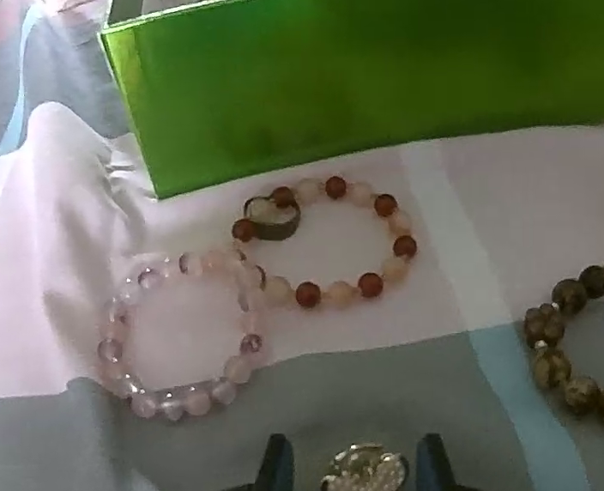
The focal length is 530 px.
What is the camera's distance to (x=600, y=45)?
0.179 m

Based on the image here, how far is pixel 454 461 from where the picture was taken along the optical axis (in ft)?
0.418

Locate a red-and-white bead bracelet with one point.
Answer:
(401, 247)

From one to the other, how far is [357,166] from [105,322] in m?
0.107

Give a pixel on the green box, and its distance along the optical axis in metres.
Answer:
[420,61], 0.175 metres

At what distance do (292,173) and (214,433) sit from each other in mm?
101

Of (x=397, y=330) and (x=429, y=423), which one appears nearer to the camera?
(x=429, y=423)

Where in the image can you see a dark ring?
[269,217]

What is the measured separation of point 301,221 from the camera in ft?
0.605

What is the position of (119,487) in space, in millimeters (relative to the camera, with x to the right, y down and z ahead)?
(-52, 64, 128)

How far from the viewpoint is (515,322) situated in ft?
0.507

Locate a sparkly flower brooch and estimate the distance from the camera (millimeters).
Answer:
[365, 484], 120 millimeters

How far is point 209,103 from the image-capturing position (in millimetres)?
171

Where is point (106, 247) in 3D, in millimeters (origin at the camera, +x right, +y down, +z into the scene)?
(-70, -1, 180)

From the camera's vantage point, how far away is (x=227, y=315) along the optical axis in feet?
0.532

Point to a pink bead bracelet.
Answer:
(118, 336)

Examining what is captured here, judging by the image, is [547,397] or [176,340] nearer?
[547,397]

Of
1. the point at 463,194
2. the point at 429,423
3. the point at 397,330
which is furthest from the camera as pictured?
the point at 463,194

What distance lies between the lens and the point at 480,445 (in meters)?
0.129

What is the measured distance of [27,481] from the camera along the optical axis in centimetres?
13.1

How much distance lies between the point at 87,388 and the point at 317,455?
0.070 metres

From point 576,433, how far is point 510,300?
49mm
